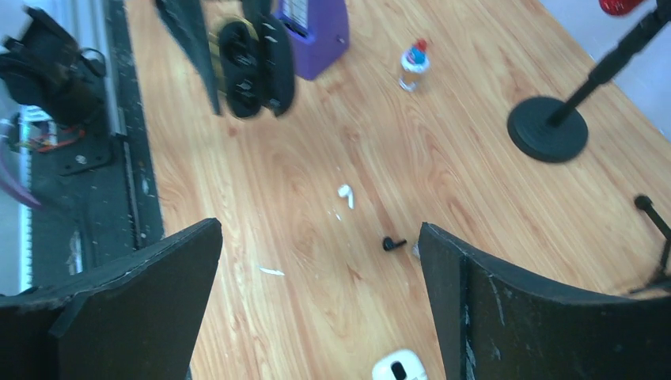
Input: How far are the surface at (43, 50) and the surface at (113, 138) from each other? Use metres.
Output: Roughly 0.130m.
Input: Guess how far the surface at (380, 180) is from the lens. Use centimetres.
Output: It's 45.9cm away.
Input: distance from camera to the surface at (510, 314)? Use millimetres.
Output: About 71mm.
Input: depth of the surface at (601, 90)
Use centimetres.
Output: 52.9cm or so.
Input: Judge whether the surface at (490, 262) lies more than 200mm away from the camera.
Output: No.
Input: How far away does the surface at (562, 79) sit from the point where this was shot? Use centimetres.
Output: The camera is 53.8cm from the surface at (562, 79).
